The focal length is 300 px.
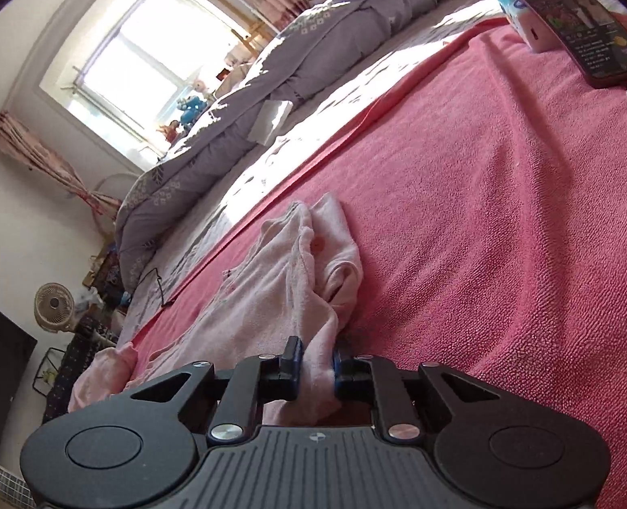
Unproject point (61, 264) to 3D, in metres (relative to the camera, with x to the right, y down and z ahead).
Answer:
(-1.962, 0.040, 1.746)

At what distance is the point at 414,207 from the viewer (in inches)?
7.70

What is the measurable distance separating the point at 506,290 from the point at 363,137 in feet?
0.971

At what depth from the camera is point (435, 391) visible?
0.228 ft

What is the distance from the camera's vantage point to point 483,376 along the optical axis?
3.64 inches

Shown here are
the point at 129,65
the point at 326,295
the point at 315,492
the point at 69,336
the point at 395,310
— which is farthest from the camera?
the point at 129,65

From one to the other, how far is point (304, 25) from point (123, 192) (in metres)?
2.175

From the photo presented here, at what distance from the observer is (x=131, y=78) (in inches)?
89.94

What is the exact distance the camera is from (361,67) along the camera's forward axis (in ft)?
2.189

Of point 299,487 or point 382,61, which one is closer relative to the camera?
point 299,487

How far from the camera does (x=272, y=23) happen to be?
1.629m

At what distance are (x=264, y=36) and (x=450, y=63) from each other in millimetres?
2113

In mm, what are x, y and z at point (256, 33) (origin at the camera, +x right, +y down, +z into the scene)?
(-424, -1665, 1794)

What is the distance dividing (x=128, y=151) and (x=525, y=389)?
2926 millimetres

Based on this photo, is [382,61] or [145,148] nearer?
[382,61]

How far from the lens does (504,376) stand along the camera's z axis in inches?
3.41

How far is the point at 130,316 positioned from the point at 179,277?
1.218ft

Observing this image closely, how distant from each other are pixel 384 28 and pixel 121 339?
115.3 centimetres

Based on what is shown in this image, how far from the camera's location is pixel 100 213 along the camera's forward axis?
2169 millimetres

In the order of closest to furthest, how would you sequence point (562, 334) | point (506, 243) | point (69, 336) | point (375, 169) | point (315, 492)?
point (315, 492), point (562, 334), point (506, 243), point (375, 169), point (69, 336)

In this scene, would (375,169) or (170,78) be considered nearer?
(375,169)

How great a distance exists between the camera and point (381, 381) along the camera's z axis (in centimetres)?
7.7

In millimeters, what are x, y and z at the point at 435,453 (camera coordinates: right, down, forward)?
(24, 38, 45)
